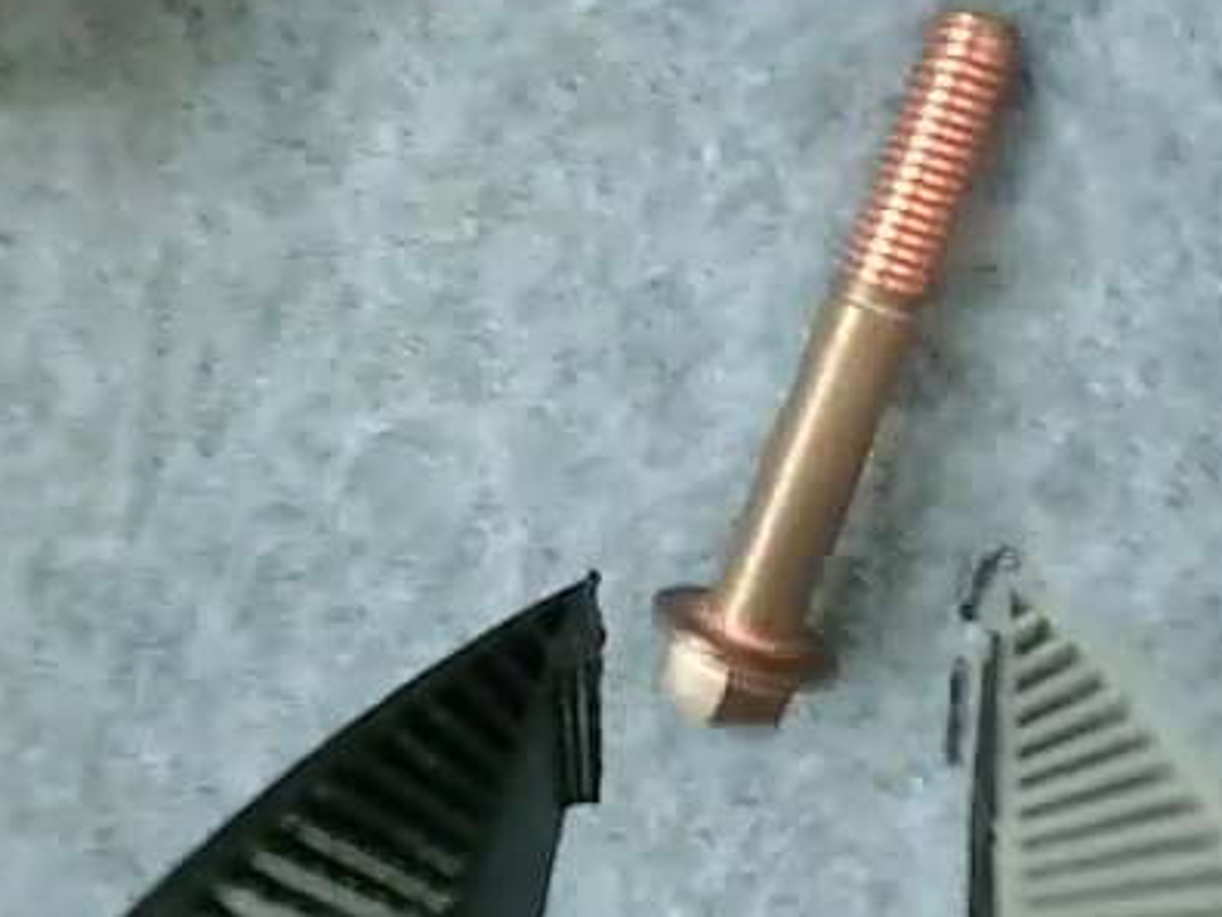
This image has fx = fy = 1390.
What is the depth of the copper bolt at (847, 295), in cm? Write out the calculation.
Real size ≈ 7.3 cm
Opposite edges: (716, 723), (920, 59)
Size in the image = √((920 − 716)² + (723 − 59)²) = 695 px
Distance = focal length × real size ÷ size in the image = 1390 × 7.3 ÷ 695 = 14.6 cm
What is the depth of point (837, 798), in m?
0.17
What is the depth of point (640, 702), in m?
0.17
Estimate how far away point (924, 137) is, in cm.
13.6
